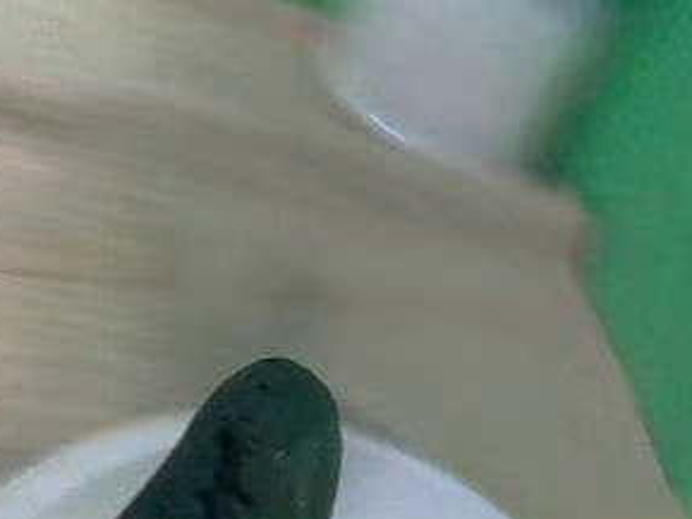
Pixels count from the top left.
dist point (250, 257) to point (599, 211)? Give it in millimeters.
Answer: Just about 156 mm.
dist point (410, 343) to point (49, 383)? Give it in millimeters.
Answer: Just about 125 mm.
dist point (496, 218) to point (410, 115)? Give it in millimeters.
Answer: Just about 58 mm.
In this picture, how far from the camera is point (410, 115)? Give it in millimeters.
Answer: About 423 mm from the camera.
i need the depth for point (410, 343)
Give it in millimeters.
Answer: Somewhere near 356 mm.
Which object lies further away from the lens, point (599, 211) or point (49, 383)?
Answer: Point (599, 211) is further away.
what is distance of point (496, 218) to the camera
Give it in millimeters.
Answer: The camera is 412 mm from point (496, 218).
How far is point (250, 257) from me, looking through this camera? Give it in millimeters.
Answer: Maybe 361 mm.
